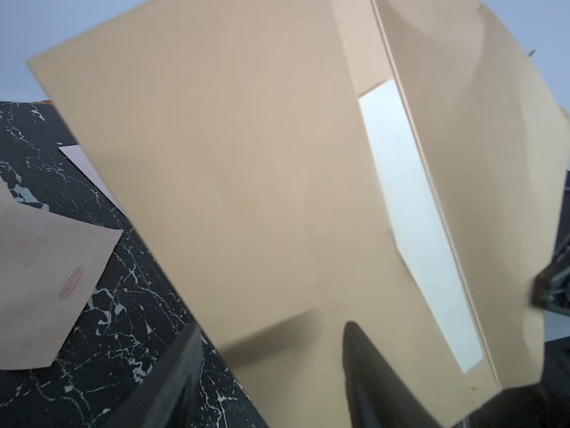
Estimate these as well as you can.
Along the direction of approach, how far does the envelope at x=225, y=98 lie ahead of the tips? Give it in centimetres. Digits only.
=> 1.9
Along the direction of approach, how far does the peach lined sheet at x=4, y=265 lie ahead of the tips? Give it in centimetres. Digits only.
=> 11.1
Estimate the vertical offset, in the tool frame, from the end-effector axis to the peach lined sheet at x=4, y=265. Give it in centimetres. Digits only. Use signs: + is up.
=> -7.0
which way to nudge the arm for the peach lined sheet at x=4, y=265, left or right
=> left
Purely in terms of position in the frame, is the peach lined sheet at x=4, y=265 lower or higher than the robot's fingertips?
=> higher
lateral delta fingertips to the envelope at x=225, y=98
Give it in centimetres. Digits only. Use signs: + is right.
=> -1.5
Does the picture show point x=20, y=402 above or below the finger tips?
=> below
